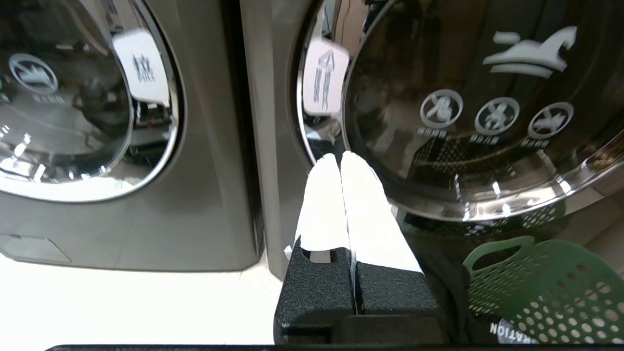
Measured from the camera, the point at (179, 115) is 0.480 m away.
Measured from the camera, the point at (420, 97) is 0.413 m away.
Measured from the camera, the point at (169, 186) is 0.587 m away.
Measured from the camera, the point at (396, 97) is 0.414 m away.
